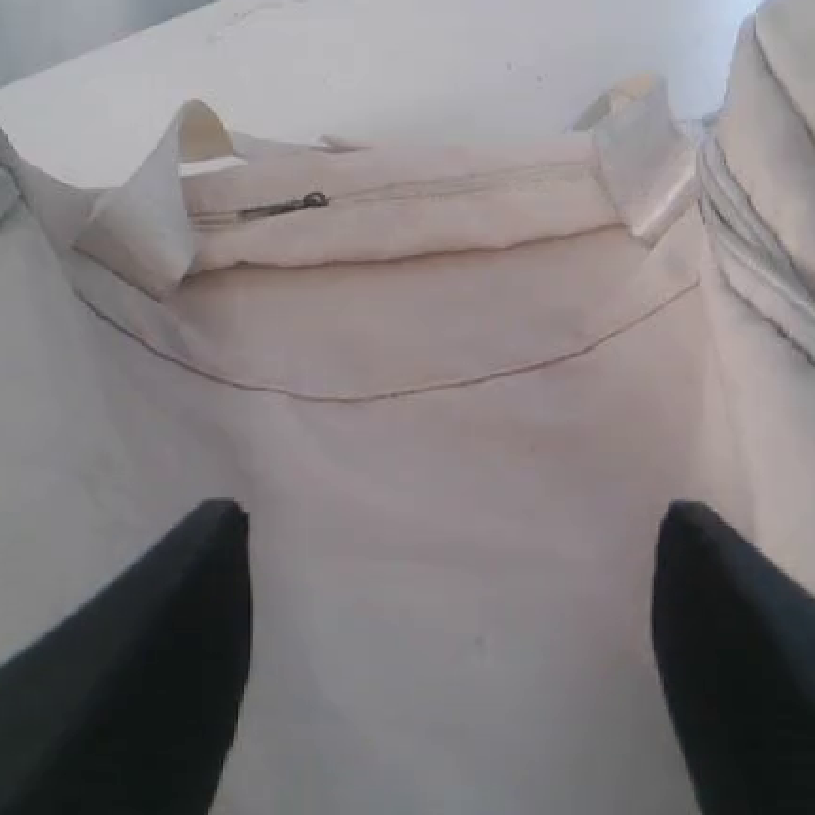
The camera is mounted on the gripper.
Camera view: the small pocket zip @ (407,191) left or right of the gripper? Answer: Left.
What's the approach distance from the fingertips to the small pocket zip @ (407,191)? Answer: Around 12 inches.
